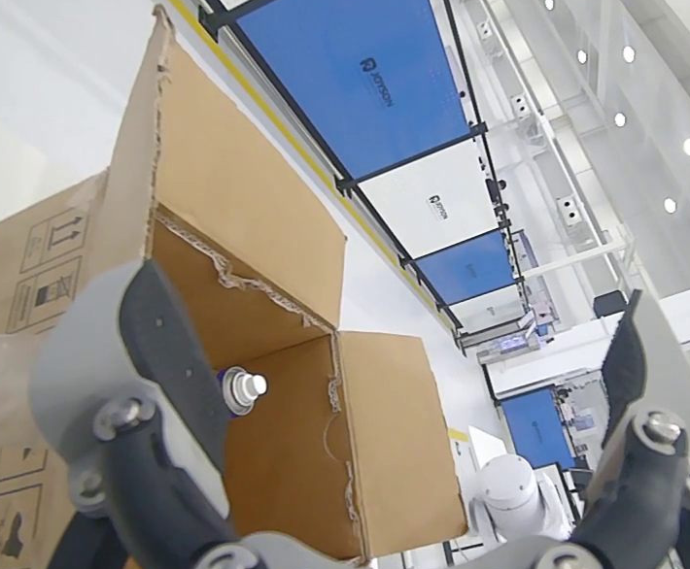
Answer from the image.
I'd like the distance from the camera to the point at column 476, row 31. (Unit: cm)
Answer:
704.2
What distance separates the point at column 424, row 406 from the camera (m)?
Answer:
0.562
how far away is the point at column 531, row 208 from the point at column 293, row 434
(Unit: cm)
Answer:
700.9
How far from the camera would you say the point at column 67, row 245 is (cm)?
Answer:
26.9
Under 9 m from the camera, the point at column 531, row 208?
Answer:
Yes
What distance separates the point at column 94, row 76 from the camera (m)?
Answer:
1.457
